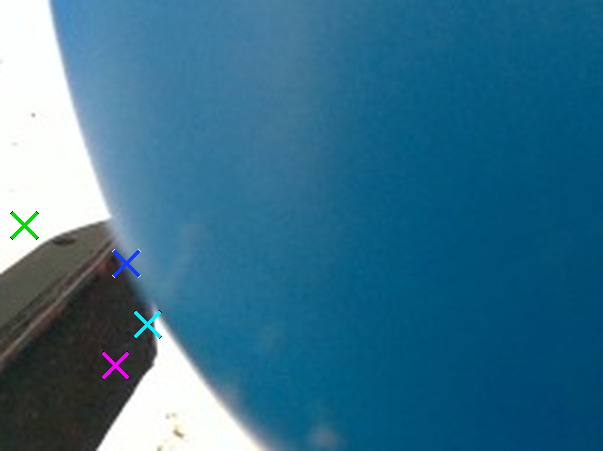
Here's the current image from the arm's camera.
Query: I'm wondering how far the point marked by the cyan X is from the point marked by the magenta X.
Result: 9 mm
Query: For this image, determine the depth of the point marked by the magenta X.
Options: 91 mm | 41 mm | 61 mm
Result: 91 mm
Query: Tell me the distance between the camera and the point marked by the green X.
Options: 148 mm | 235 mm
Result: 235 mm
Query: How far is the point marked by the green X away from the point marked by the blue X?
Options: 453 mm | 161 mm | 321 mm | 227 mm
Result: 161 mm
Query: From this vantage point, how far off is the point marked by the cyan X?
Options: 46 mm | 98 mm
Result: 98 mm
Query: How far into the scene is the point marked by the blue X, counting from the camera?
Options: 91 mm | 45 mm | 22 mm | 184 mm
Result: 91 mm
